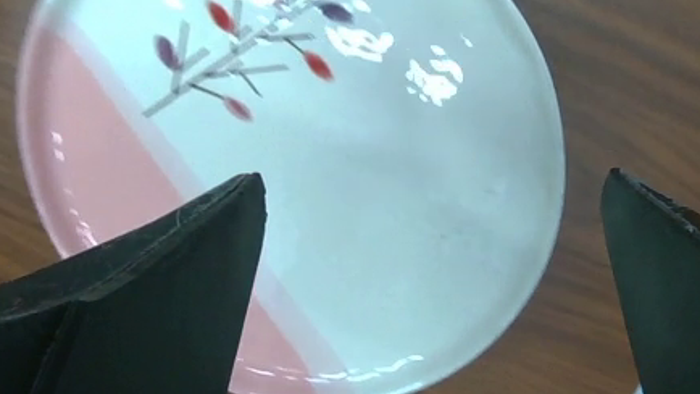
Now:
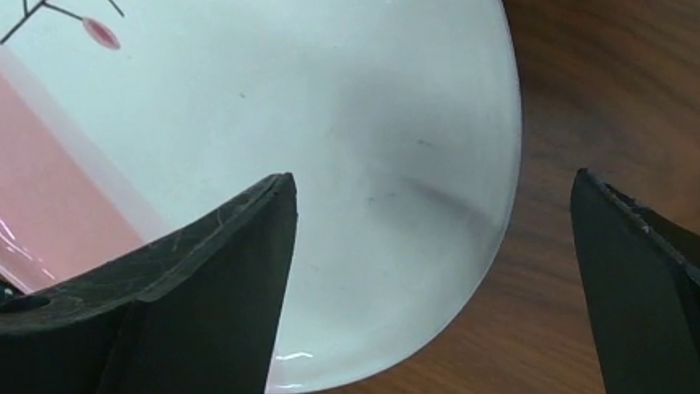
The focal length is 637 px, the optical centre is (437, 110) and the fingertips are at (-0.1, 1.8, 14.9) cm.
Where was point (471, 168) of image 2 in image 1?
[523, 209]
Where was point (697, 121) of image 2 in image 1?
[667, 181]
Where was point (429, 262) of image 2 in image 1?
[482, 290]
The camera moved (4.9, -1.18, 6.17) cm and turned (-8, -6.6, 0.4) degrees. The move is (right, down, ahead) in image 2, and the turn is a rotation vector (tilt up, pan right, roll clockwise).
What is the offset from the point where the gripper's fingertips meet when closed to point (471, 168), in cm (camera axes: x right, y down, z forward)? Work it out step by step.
Same point in image 1: (523, 209)
Lens distortion: small
With the camera's turn undone = (523, 209) rotated by (8, 6.6, -0.4) degrees = (598, 120)
Parallax in x = 598 - 471 = 127 px
Pixels from centre = 598 - 437 = 161 px
Depth = (focal length * move right - pixels from centre * move ahead) / parallax = (637 * 4.9 - 161 * 6.17) / 127 = (3121.3 - 993.37) / 127 = 2127.93 / 127 = 16.8 cm
Right of the camera = (x - centre x) * depth / focal length = (471 - 437) * 16.8 / 637 = 0.9 cm
Down from the camera = (y - centre y) * depth / focal length = (168 - 110) * 16.8 / 637 = 1.5 cm
Offset = (right, down, depth) - fingertips = (0.9, 1.5, 16.8) - (-0.1, 1.8, 14.9) = (1.0, -0.3, 1.9) cm
Between the fingers? maybe
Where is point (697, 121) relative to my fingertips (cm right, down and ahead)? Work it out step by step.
Same point in image 1: (667, 181)
Lens distortion: small
With the camera's turn undone = (667, 181) rotated by (8, 6.6, -0.4) degrees = (753, 91)
Parallax in x = 753 - 697 = 56 px
Pixels from centre = 753 - 437 = 316 px
Depth = (focal length * move right - pixels from centre * move ahead) / parallax = (637 * 4.9 - 316 * 6.17) / 56 = (3121.3 - 1949.72) / 56 = 1171.58 / 56 = 20.9 cm
Right of the camera = (x - centre x) * depth / focal length = (697 - 437) * 20.9 / 637 = 8.5 cm
Down from the camera = (y - centre y) * depth / focal length = (121 - 110) * 20.9 / 637 = 0.4 cm
Offset = (right, down, depth) - fingertips = (8.5, 0.4, 20.9) - (-0.1, 1.8, 14.9) = (8.6, -1.4, 6.0) cm
Between the fingers? no
